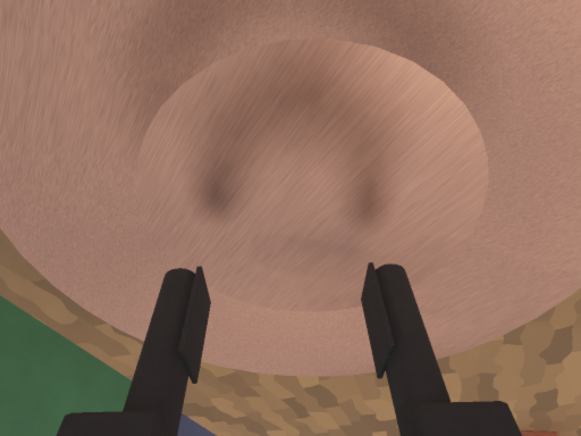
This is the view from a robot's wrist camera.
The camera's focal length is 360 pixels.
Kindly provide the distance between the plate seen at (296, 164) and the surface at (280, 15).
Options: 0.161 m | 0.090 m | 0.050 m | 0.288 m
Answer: 0.050 m
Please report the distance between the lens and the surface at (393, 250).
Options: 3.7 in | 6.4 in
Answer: 6.4 in
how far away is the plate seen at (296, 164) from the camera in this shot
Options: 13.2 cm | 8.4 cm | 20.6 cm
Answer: 13.2 cm
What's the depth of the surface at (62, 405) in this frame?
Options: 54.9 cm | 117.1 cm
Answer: 54.9 cm
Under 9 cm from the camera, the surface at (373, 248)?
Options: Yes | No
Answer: No
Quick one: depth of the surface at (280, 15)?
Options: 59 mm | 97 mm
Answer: 97 mm
